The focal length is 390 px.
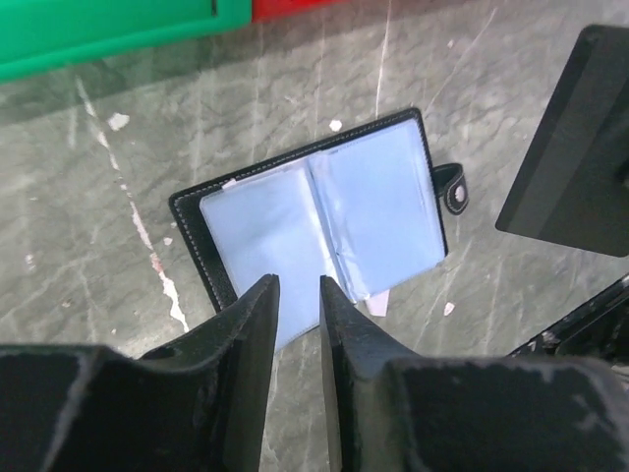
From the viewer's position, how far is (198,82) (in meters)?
0.186

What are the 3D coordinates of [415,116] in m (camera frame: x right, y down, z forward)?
(0.062, -0.075, 0.235)

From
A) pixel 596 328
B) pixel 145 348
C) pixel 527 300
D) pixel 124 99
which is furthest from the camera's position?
pixel 596 328

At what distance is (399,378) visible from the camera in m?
0.032

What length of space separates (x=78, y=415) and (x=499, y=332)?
0.340m

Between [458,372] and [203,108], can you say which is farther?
[203,108]

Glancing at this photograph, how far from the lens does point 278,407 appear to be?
0.788ft

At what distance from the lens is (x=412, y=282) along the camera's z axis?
26.7 cm

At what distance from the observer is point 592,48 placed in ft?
0.388

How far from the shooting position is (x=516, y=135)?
0.282m

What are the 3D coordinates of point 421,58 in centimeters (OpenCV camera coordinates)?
(6.6, -11.1, 23.6)

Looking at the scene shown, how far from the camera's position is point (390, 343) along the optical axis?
8.1 cm

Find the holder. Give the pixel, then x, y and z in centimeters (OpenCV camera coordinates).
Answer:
[324, 210], at (0.6, -1.6, 22.1)

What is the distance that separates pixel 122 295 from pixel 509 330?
29.5 centimetres

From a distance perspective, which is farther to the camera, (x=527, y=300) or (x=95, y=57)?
(x=527, y=300)

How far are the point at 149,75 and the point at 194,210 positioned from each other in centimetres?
6.6

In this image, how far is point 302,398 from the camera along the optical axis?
0.246 m

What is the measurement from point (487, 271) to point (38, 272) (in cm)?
28.8
